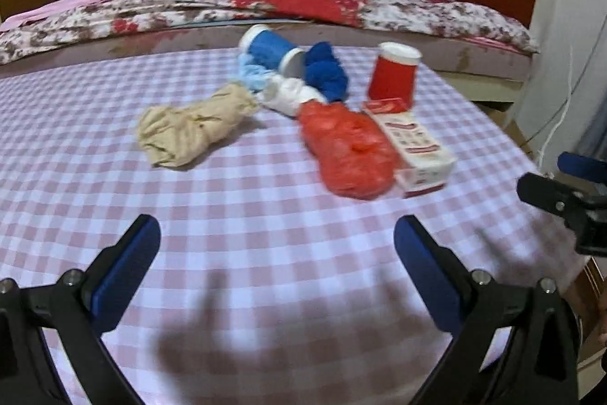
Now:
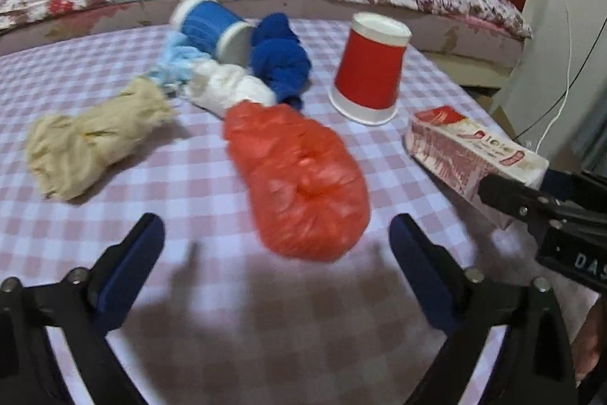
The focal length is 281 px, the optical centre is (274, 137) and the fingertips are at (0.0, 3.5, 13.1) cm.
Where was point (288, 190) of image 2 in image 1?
[346, 146]
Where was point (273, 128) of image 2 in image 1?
[333, 114]
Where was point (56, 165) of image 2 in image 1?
[177, 137]
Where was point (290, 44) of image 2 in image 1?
[333, 65]
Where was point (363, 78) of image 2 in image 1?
[390, 91]
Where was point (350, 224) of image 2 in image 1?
[386, 168]
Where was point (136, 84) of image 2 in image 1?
[230, 88]
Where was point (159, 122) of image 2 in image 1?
[248, 114]
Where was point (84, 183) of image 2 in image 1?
[194, 153]
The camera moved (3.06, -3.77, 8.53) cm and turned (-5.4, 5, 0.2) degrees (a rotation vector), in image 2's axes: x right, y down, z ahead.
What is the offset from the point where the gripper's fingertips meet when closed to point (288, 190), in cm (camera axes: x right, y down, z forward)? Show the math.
Same point in image 1: (346, 146)
Lens distortion: small
Corrected for the turn = (346, 146) rotated by (5.4, -5, -0.2) degrees = (320, 119)
Parallax in y = 119 - 190 = -71 px
Pixels from centre = 119 - 137 = -18 px
Depth = (focal length * move down - pixels from centre * move ahead) / parallax = (281 * (-3.77) - (-18) * 8.53) / (-71) = (-1059.37 - (-153.54)) / (-71) = -905.83 / (-71) = 12.8 cm
Right of the camera = (x - centre x) * depth / focal length = (288 - 274) * 12.8 / 281 = 0.6 cm
Down from the camera = (y - centre y) * depth / focal length = (190 - 137) * 12.8 / 281 = 2.4 cm
Offset = (right, down, depth) - fingertips = (0.6, 2.4, 12.8) - (0.0, 3.5, 13.1) = (0.6, -1.1, -0.3) cm
Between the fingers? maybe
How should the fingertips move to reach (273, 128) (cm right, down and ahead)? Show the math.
Same point in image 1: (333, 114)
Lens distortion: small
Corrected for the turn = (333, 114) rotated by (5.4, -5, -0.2) degrees = (308, 87)
Parallax in y = 87 - 128 = -41 px
Pixels from centre = 87 - 137 = -50 px
Depth = (focal length * move down - pixels from centre * move ahead) / parallax = (281 * (-3.77) - (-50) * 8.53) / (-41) = (-1059.37 - (-426.5)) / (-41) = -632.87 / (-41) = 15.4 cm
Right of the camera = (x - centre x) * depth / focal length = (273 - 274) * 15.4 / 281 = -0.1 cm
Down from the camera = (y - centre y) * depth / focal length = (128 - 137) * 15.4 / 281 = -0.5 cm
Offset = (right, down, depth) - fingertips = (-0.1, -0.5, 15.4) - (0.0, 3.5, 13.1) = (-0.1, -4.0, 2.3) cm
Between the fingers? no
